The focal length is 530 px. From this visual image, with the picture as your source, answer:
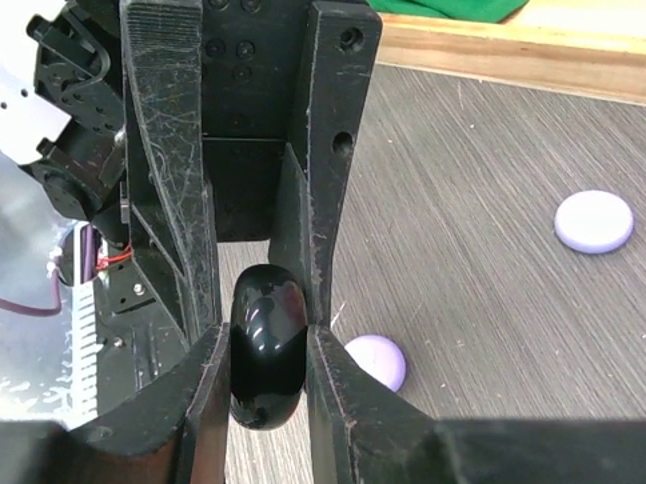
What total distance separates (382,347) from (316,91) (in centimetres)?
24.4

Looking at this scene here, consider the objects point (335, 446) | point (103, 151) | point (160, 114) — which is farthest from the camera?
point (103, 151)

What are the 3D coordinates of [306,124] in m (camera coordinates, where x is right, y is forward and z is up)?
(-0.006, 0.173, 0.038)

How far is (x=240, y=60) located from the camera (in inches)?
6.85

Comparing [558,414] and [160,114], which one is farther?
[558,414]

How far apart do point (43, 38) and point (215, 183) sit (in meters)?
0.145

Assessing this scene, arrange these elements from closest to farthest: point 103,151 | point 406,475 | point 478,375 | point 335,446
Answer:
point 406,475, point 335,446, point 478,375, point 103,151

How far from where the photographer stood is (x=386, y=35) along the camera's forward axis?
525mm

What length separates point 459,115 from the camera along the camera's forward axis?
49.7 centimetres

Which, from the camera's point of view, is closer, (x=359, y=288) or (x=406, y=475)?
(x=406, y=475)

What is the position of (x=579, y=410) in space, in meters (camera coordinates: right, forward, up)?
(0.162, 0.339, -0.107)

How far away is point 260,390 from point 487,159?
1.238 feet

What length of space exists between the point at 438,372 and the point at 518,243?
0.119 meters

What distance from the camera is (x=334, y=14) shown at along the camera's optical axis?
16.3 centimetres

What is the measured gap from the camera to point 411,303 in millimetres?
410

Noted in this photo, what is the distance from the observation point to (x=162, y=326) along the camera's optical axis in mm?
459

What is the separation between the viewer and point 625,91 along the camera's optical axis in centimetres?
44.5

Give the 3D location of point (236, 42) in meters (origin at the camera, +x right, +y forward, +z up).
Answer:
(-0.028, 0.170, 0.064)

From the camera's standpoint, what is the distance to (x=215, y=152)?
19.2 cm

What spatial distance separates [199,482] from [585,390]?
1.080 ft

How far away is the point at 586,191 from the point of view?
0.420 m

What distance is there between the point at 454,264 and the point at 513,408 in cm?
11.7

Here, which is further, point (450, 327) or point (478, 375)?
point (450, 327)
